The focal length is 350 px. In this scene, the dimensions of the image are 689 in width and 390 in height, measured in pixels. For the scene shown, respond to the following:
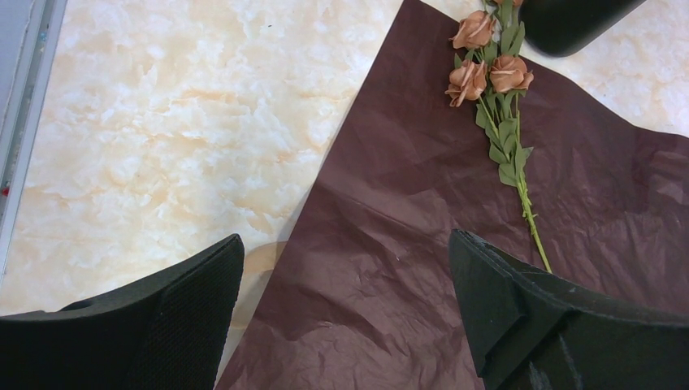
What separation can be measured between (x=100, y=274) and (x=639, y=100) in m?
0.67

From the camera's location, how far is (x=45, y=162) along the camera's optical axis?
31.9 cm

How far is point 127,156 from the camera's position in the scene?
333mm

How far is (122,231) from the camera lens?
0.32 metres

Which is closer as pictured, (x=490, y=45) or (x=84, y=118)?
(x=84, y=118)

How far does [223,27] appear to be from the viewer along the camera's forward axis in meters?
0.37

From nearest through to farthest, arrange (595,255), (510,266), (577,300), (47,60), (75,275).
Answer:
(577,300)
(510,266)
(75,275)
(47,60)
(595,255)

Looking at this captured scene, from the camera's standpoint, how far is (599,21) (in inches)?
15.19

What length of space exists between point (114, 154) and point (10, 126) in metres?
0.10

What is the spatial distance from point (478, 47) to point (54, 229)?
47.2cm

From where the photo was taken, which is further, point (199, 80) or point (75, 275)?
point (199, 80)

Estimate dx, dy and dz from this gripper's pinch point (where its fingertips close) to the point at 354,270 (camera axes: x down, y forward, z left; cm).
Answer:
(5.6, 20.2, -0.4)

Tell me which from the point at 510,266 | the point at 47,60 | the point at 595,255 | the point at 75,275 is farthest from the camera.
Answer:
the point at 595,255

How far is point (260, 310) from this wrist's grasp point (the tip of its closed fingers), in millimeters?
206

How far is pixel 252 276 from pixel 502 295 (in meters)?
0.28

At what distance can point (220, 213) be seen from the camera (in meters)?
0.34

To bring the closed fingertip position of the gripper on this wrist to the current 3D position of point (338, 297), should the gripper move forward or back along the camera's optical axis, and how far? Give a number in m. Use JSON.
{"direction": "forward", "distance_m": 0.192}

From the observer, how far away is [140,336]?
0.07 meters

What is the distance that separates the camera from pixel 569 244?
41.1cm

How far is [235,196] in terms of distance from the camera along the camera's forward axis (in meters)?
0.35

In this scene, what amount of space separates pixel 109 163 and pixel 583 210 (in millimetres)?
521

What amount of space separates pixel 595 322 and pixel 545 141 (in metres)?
0.42

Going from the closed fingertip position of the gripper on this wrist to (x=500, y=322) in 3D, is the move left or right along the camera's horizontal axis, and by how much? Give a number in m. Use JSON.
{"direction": "right", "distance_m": 0.043}

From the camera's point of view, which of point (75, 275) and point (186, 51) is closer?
point (75, 275)

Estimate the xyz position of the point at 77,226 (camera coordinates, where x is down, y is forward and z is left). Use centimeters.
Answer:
(2.8, 31.5, 24.8)

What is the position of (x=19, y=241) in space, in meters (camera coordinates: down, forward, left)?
(0.041, 0.305, 0.290)

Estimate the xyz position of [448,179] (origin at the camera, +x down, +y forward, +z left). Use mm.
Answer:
(-18, 394, -111)
